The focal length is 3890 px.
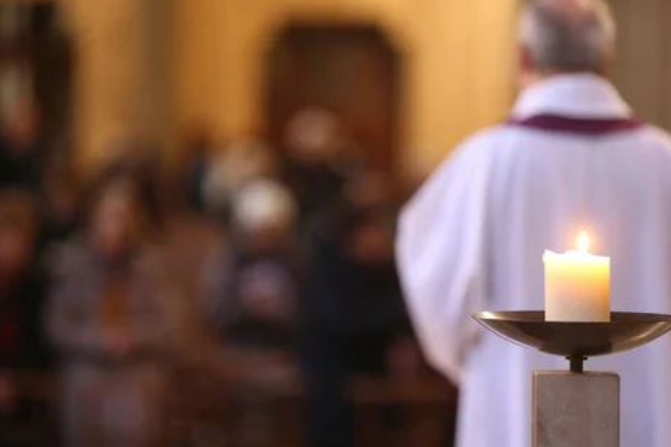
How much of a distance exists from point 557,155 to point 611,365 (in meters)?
0.52

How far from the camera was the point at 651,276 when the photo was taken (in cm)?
924

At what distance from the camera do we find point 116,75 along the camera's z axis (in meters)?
37.2

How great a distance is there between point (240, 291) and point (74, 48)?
778 inches

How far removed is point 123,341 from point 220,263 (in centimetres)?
345

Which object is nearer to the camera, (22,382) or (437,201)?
(437,201)

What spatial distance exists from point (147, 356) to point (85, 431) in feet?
1.79

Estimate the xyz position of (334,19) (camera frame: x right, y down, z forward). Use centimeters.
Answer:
(-2, -214, 4072)

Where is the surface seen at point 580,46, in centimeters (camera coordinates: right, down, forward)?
(59, -42, 929)

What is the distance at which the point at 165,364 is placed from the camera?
52.8 ft

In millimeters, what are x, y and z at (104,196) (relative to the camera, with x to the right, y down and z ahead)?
(-1003, -116, 16925)

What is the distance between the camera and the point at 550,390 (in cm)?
640

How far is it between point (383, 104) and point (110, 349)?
82.6 ft

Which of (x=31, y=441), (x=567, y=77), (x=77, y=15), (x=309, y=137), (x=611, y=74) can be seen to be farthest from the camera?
(x=77, y=15)

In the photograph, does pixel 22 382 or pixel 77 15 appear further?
pixel 77 15

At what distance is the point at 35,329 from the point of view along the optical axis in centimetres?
1660

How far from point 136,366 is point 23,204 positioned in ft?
5.50

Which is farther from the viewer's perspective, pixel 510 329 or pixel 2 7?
pixel 2 7

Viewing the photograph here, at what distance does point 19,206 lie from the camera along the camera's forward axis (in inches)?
672

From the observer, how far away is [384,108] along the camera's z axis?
41252 millimetres

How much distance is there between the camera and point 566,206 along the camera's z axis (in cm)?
926

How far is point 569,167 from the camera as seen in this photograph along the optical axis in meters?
9.25

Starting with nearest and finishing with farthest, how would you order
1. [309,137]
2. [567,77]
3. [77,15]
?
[567,77], [309,137], [77,15]
